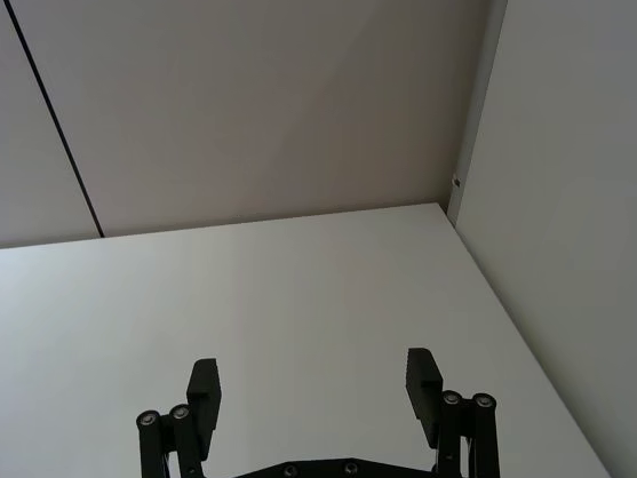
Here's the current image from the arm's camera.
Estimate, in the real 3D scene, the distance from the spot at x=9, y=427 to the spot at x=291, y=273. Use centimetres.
about 28.4 centimetres
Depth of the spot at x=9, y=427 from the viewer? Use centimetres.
about 34.7 centimetres
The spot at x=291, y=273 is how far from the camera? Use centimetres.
about 48.3 centimetres
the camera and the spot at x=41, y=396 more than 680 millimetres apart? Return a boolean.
false
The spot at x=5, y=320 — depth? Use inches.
about 17.0 inches
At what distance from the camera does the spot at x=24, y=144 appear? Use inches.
about 17.8 inches
